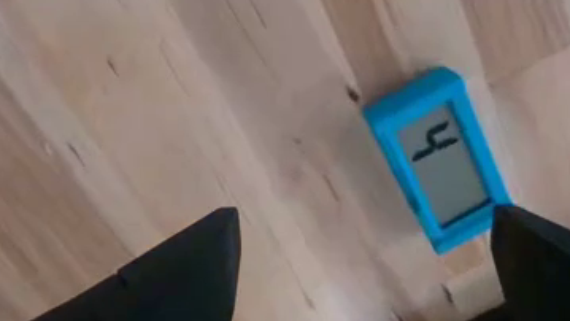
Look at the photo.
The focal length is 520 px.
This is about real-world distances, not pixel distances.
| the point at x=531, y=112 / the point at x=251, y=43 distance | 11 centimetres. |
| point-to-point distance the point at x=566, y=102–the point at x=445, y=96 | 6 centimetres. |
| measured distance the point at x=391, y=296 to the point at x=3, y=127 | 16 centimetres. |
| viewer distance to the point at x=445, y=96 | 17 centimetres. |
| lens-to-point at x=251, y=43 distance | 17 centimetres. |
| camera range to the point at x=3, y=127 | 17 centimetres. |
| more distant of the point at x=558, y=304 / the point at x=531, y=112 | The point at x=531, y=112. |
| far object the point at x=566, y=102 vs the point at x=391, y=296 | The point at x=391, y=296. |
